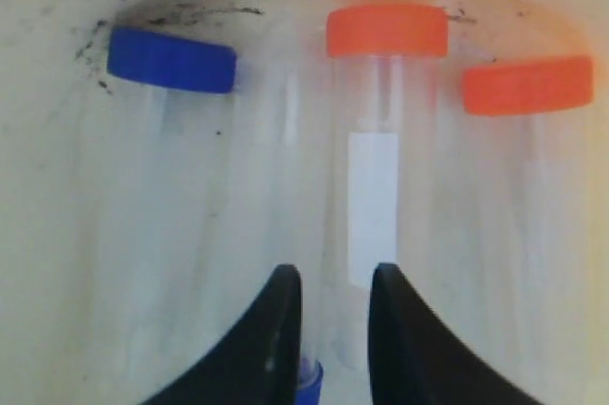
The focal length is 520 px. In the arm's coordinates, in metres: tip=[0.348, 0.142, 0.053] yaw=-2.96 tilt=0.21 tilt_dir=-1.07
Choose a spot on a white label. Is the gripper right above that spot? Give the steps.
White label: pixel (373, 185)
Where the gripper would land: (345, 236)
Gap right in the picture ≈ 0.008 m
Gap up in the picture ≈ 0.017 m
Picture right, in the arm's axes = (cos(yaw), sin(yaw)) = (cos(-2.96), sin(-2.96)) = (-0.984, -0.181)
Picture up, in the arm's axes = (-sin(yaw), cos(yaw)) = (0.181, -0.984)
Move = gap right × picture right + gap up × picture up = 0.008 × (-0.984, -0.181) + 0.017 × (0.181, -0.984) = (-0.005, -0.018) m
Target = tip + move = (0.348, 0.142) + (-0.005, -0.018) = (0.343, 0.124) m
Length of the move = √((-0.005)² + (-0.018)²) = 0.019 m
Lined up (within 0.02 m)? 0.019 < 0.02, so yes
